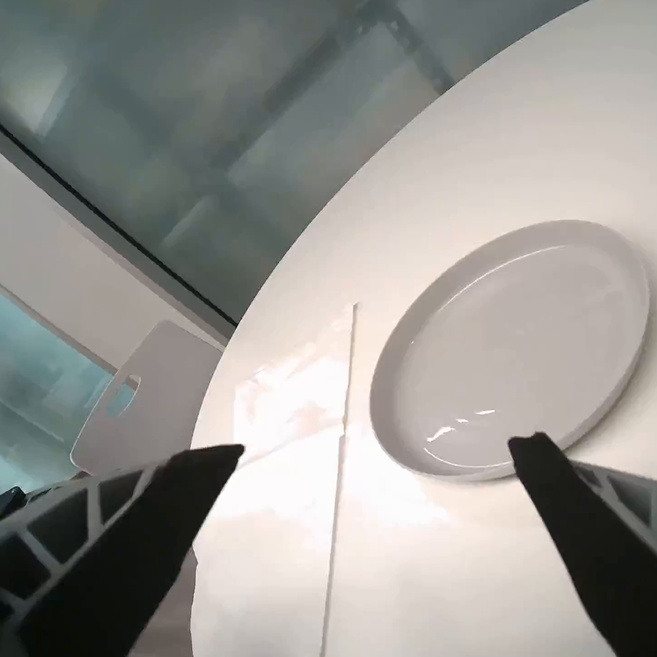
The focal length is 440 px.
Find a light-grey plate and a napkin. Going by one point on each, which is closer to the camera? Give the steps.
Light-grey plate: pixel (514, 348), depth ≈ 26.5 cm
Napkin: pixel (287, 523), depth ≈ 31.0 cm
Depths: 26.5 < 31.0
Closer: light-grey plate
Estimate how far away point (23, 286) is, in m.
1.305
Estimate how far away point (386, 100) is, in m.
0.930
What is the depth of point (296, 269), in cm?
71.4
